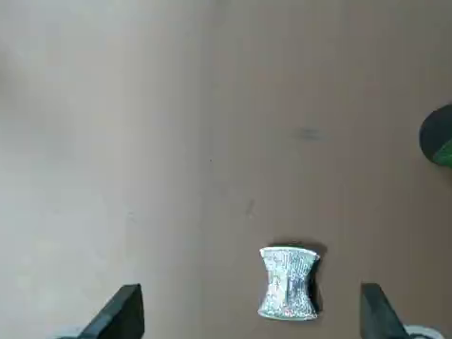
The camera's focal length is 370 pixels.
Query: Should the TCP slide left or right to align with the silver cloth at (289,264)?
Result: right
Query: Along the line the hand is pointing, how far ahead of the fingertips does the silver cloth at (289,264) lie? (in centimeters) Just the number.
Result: 41.1
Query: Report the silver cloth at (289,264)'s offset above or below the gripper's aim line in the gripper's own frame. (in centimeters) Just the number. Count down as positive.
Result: 16.1
